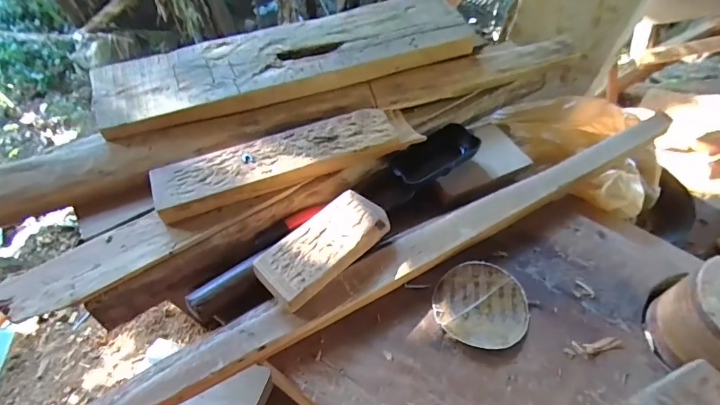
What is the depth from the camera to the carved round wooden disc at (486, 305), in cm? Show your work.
Edge pixels: (431, 305), (529, 305)
Real size across the view ≈ 9.8 cm
Size in the image = 529 - 431 = 98 px
Focal length ≈ 410 px
Depth = focal length × real size / size in the image = 410 × 9.8 / 98 = 41.0 cm
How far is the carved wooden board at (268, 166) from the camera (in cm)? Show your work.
Edge pixels: (153, 201), (406, 121)
Real size across the view ≈ 29.8 cm
Size in the image = √((406 - 153)² + (201 - 121)²) = 265 px
Depth = focal length × real size / size in the image = 410 × 29.8 / 265 = 46.1 cm
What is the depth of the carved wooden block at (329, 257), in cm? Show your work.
Edge pixels: (268, 290), (373, 202)
Real size across the view ≈ 13.9 cm
Size in the image = √((373 - 268)² + (290 - 202)²) = 137 px
Depth = focal length × real size / size in the image = 410 × 13.9 / 137 = 41.6 cm
